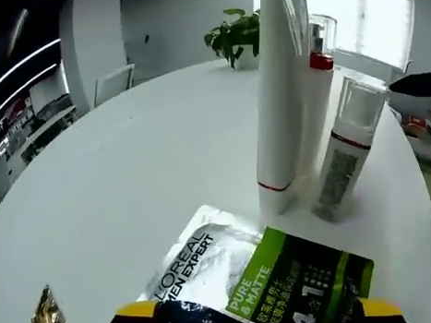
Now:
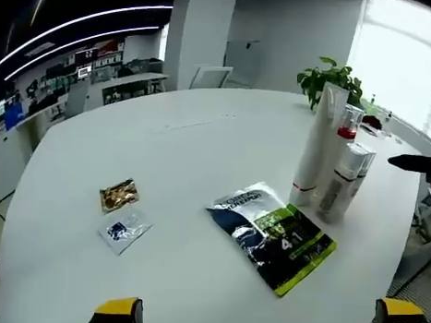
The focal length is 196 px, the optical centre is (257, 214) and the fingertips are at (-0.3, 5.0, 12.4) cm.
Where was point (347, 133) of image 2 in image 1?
[322, 60]
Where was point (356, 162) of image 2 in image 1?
[371, 108]
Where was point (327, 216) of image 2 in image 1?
[335, 212]
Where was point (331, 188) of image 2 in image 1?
[335, 168]
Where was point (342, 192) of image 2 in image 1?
[357, 168]
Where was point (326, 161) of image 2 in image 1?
[304, 123]
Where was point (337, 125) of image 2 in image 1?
[307, 52]
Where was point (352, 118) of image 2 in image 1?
[320, 33]
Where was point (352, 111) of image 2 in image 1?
[314, 22]
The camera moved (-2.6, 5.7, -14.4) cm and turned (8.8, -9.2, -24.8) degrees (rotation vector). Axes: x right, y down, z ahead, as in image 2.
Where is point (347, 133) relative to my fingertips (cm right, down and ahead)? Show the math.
Same point in image 1: (322, 60)
Lens distortion: too large to triangulate
Estimated depth ≈ 24.8 cm
Right of the camera ≈ 13.3 cm
Down from the camera ≈ -11.9 cm
From the fingertips = (right, down, depth) − fingertips = (13.3, -11.9, 24.8) − (-0.3, 5.0, 12.4) = (13.6, -16.9, 12.4) cm
If I closed now, would that point be between the fingertips? no
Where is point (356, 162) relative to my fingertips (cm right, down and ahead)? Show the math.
Same point in image 1: (371, 108)
Lens distortion: too large to triangulate
Estimated depth ≈ 21.9 cm
Right of the camera ≈ 12.6 cm
Down from the camera ≈ -6.5 cm
From the fingertips = (right, down, depth) − fingertips = (12.6, -6.5, 21.9) − (-0.3, 5.0, 12.4) = (12.9, -11.5, 9.5) cm
If I closed now, would that point be between the fingertips? no
